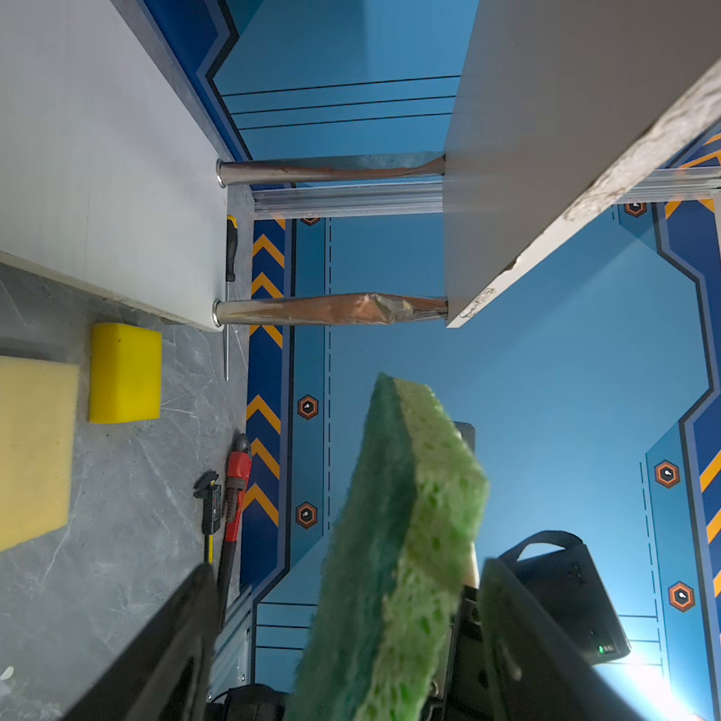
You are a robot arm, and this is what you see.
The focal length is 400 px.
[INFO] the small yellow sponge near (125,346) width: 6.5 cm.
